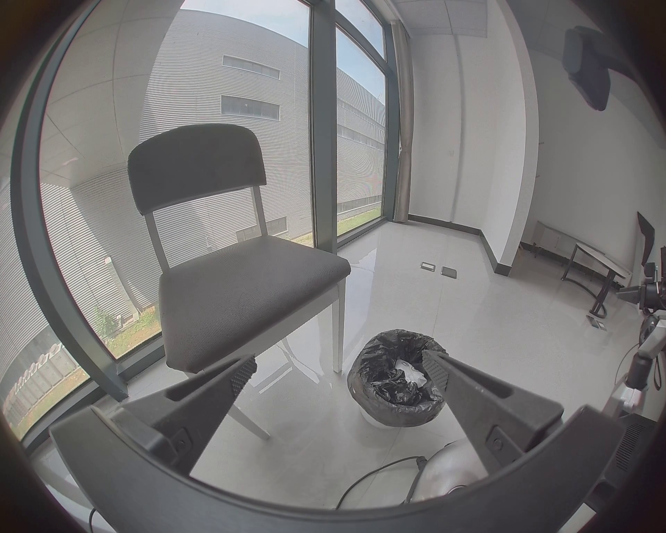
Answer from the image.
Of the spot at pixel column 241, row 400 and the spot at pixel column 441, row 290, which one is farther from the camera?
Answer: the spot at pixel column 441, row 290
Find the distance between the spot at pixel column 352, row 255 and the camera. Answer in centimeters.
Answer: about 145.6 centimeters
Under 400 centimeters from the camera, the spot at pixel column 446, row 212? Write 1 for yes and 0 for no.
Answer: 1
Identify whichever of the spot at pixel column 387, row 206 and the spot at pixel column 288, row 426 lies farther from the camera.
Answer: the spot at pixel column 387, row 206
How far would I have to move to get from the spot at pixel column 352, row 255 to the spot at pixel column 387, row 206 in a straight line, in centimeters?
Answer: about 138.2 centimeters
